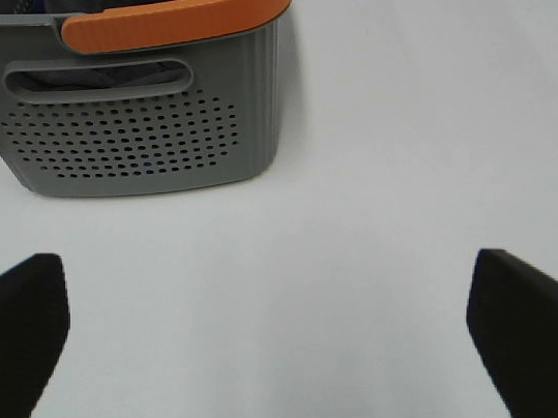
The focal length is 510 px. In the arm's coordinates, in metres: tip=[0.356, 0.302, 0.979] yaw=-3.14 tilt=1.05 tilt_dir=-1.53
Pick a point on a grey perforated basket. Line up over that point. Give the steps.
Grey perforated basket: at (137, 135)
Where the gripper would land: below the image
Error right in the image ~ -0.103 m
Error up in the image ~ 0.197 m
Image right, in the arm's axes = (cos(yaw), sin(yaw)) = (cos(-3.14), sin(-3.14)) = (-1.000, -0.002)
Image up, in the arm's axes = (-sin(yaw), cos(yaw)) = (0.002, -1.000)
Move = error right * image right + error up * image up = -0.103 * (-1.000, -0.002) + 0.197 * (0.002, -1.000) = (0.103, -0.197) m
New position = tip + move = (0.356, 0.302) + (0.103, -0.197) = (0.459, 0.105) m
Distance to move = sqrt(0.103**2 + (-0.197)**2) = 0.222 m
Lined up before the move (within 0.02 m)? 0.222 >= 0.02, so no
